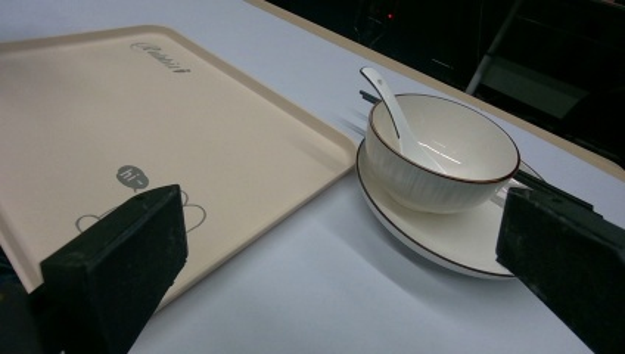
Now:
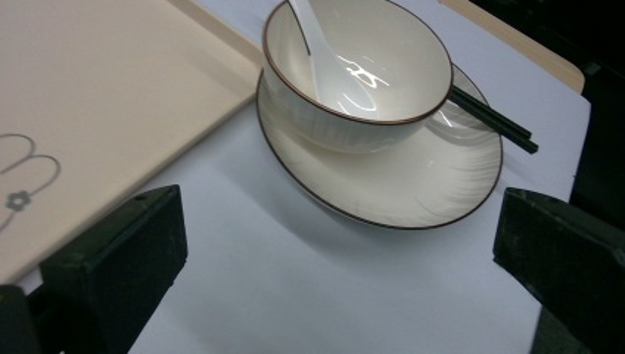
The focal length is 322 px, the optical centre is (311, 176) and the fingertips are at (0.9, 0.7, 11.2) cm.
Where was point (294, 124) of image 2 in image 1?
[388, 185]
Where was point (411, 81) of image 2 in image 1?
[481, 161]
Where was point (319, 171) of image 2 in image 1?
[408, 229]
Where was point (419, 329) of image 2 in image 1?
out of view
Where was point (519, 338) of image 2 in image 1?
out of view
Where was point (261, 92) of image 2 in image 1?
[360, 161]
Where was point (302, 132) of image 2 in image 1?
[394, 191]
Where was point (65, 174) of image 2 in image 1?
[209, 219]
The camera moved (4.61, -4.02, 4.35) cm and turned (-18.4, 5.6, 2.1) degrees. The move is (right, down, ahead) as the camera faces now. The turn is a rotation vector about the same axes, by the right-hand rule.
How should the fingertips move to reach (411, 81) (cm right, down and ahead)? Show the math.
Same point in image 1: (481, 161)
Lens distortion: small
Without the rotation = (481, 161) rotated by (18.4, -5.6, -2.1) degrees = (450, 49)
Parallax in x = 450 - 411 = 39 px
Pixels from centre = 450 - 311 = 139 px
Depth = (focal length * move right - pixels from centre * move ahead) / parallax = (322 * 4.61 - 139 * 4.35) / 39 = (1484.42 - 604.65) / 39 = 879.77 / 39 = 22.6 cm
Right of the camera = (x - centre x) * depth / focal length = (411 - 311) * 22.6 / 322 = 7.0 cm
Down from the camera = (y - centre y) * depth / focal length = (81 - 176) * 22.6 / 322 = -6.7 cm
Offset = (right, down, depth) - fingertips = (7.0, -6.7, 22.6) - (0.9, 0.7, 11.2) = (6.1, -7.4, 11.4) cm
Between the fingers? no
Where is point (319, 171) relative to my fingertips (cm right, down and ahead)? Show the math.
Same point in image 1: (408, 229)
Lens distortion: small
Without the rotation = (408, 229) rotated by (18.4, -5.6, -2.1) degrees = (374, 122)
Parallax in x = 374 - 319 = 55 px
Pixels from centre = 374 - 311 = 63 px
Depth = (focal length * move right - pixels from centre * move ahead) / parallax = (322 * 4.61 - 63 * 4.35) / 55 = (1484.42 - 274.05) / 55 = 1210.37 / 55 = 22.0 cm
Right of the camera = (x - centre x) * depth / focal length = (319 - 311) * 22.0 / 322 = 0.5 cm
Down from the camera = (y - centre y) * depth / focal length = (171 - 176) * 22.0 / 322 = -0.3 cm
Offset = (right, down, depth) - fingertips = (0.5, -0.3, 22.0) - (0.9, 0.7, 11.2) = (-0.4, -1.0, 10.8) cm
Between the fingers? no
